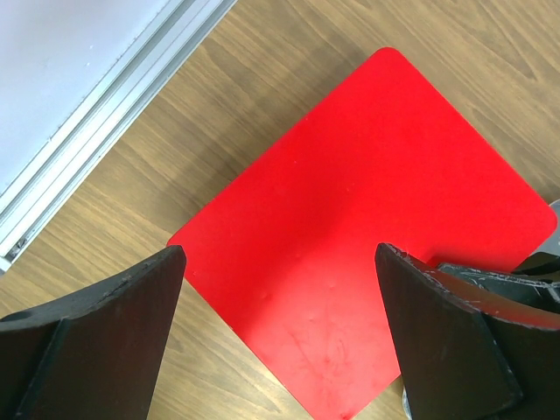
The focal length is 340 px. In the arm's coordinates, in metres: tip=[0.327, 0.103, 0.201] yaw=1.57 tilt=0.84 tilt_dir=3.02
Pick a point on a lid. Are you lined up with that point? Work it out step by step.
Lid: at (367, 236)
Where the gripper would land if lowered vertically: (260, 225)
Gap right in the image ≈ 0.083 m
Gap up in the image ≈ -0.009 m
Image right, in the arm's axes = (cos(yaw), sin(yaw)) = (cos(1.57), sin(1.57)) = (0.001, 1.000)
Image up, in the arm's axes = (-sin(yaw), cos(yaw)) = (-1.000, 0.001)
Move = gap right · image right + gap up · image up = 0.083 · (0.001, 1.000) + (-0.009) · (-1.000, 0.001) = (0.009, 0.083) m
Goal = tip + move = (0.327, 0.103) + (0.009, 0.083) = (0.336, 0.186) m
Distance to move = √(0.009² + 0.083²) = 0.083 m
Lined up (within 0.02 m)? 0.083 ≥ 0.02, so no
